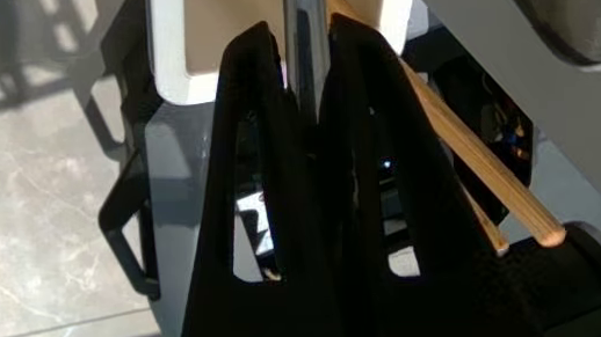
What's the distance to point (x=180, y=38) from the camera position?
1) 8 in
2) 5 in
1)
What's the range from the camera to point (x=573, y=280)?
1) 22 in
2) 41 in
1)
checking depth order, point (x=311, y=4) or point (x=513, y=31) nearer the camera?
1) point (x=513, y=31)
2) point (x=311, y=4)
2)
Let me check the distance from point (x=573, y=280) to point (x=146, y=181).
1) 24 in
2) 15 in
3) 37 in
4) 10 in
2)
Tell me the distance between the camera and point (x=164, y=197).
1) 7 in
2) 29 in
3) 60 in
4) 14 in
2)
